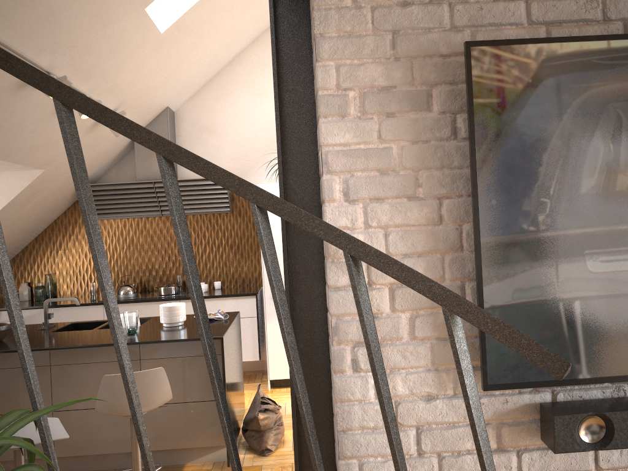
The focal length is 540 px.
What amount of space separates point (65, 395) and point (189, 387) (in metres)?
0.83

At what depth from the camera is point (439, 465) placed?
1361 mm

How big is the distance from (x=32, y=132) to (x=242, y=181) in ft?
11.2

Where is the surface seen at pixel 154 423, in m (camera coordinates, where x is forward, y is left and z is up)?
(3.68, 1.08, -1.43)

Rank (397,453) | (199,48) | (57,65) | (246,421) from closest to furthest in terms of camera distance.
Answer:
1. (397,453)
2. (57,65)
3. (246,421)
4. (199,48)

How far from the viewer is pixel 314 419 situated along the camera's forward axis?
1511mm

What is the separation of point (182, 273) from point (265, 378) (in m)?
1.47

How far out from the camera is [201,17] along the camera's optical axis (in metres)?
4.64

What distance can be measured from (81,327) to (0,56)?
3.51 meters

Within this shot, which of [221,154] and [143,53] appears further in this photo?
[221,154]

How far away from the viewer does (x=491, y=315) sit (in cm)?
114

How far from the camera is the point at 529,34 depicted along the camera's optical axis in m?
1.39

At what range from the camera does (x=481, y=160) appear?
130 centimetres

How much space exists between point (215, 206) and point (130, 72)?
6.15 ft

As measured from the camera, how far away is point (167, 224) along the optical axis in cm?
604

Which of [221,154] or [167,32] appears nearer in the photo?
[167,32]

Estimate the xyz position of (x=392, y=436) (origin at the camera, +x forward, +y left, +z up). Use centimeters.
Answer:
(123, -18, -51)

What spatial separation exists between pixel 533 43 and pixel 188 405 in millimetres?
3248

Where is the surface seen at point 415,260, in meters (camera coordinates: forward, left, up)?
(1.37, -0.26, -0.12)

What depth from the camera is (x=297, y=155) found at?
1527 mm

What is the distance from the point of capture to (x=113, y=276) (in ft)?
19.7

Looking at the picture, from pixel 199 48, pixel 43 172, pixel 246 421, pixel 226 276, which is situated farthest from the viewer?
pixel 226 276

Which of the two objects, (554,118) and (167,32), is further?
(167,32)
